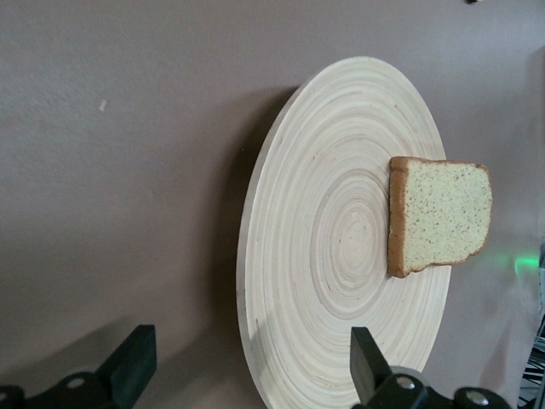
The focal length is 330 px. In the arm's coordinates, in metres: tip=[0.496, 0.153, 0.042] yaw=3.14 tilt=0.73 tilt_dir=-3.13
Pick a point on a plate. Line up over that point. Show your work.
Plate: pixel (315, 282)
Where the gripper would land: (242, 326)
Error right in the picture ≈ 0.087 m
Error up in the picture ≈ -0.001 m
Picture right, in the arm's axes = (cos(yaw), sin(yaw)) = (cos(3.14), sin(3.14)) = (-1.000, 0.002)
Picture up, in the arm's axes = (-sin(yaw), cos(yaw)) = (-0.002, -1.000)
Move = error right · picture right + error up · picture up = 0.087 · (-1.000, 0.002) + (-0.001) · (-0.002, -1.000) = (-0.087, 0.001) m
Target = tip + move = (0.496, 0.153) + (-0.087, 0.001) = (0.409, 0.154) m
Distance to move = √((-0.087)² + 0.001²) = 0.087 m
Lined up before the move (within 0.02 m)? 0.087 ≥ 0.02, so no
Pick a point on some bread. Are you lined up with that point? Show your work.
Bread: pixel (441, 215)
Where the gripper would land: (242, 326)
Error right in the picture ≈ 0.247 m
Error up in the picture ≈ 0.038 m
Picture right, in the arm's axes = (cos(yaw), sin(yaw)) = (cos(3.14), sin(3.14)) = (-1.000, 0.002)
Picture up, in the arm's axes = (-sin(yaw), cos(yaw)) = (-0.002, -1.000)
Move = error right · picture right + error up · picture up = 0.247 · (-1.000, 0.002) + 0.038 · (-0.002, -1.000) = (-0.247, -0.038) m
Target = tip + move = (0.496, 0.153) + (-0.247, -0.038) = (0.249, 0.115) m
Distance to move = √((-0.247)² + (-0.038)²) = 0.250 m
Lined up (within 0.02 m)? 0.250 ≥ 0.02, so no
